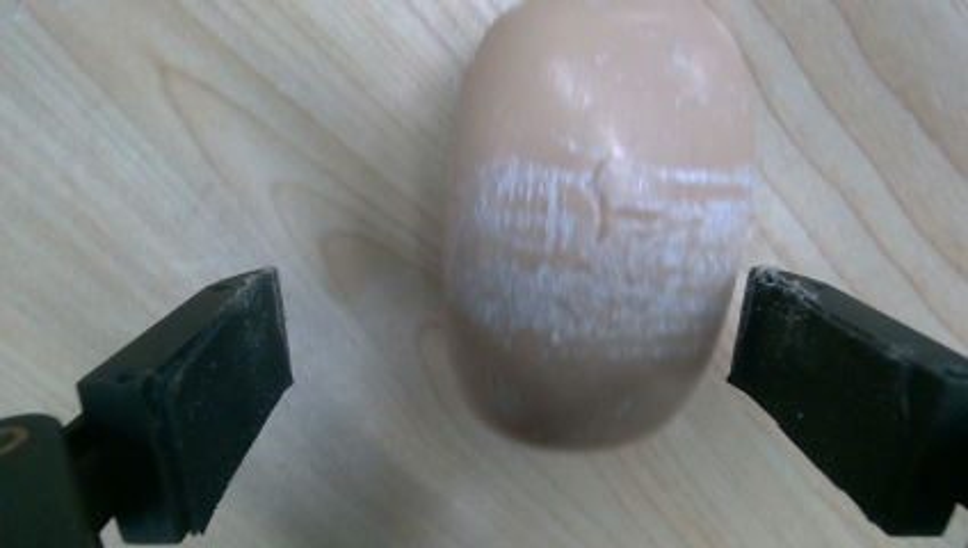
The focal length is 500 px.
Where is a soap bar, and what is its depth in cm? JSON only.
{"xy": [599, 179], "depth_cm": 7.0}
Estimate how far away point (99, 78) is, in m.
0.099
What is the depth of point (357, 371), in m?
0.116
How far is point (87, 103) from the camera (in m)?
0.100
